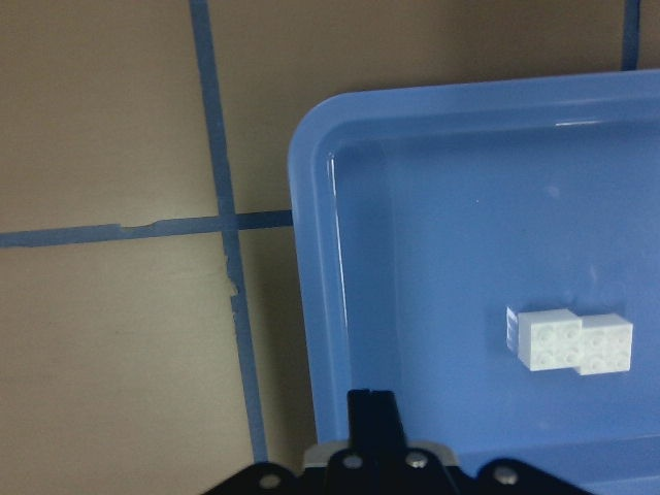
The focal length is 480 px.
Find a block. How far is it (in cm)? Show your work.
Pixel: (549, 334)
Endpoints: (518, 341), (580, 339)
Apparent size = √((580 − 518)² + (341 − 339)²) = 62 px
Physical size ≈ 3.6 cm
Depth = focal length × physical size ÷ apparent size = 480 × 3.6 ÷ 62 = 27.9 cm
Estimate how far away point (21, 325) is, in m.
0.300
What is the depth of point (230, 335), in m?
0.306
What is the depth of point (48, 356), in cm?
30.5
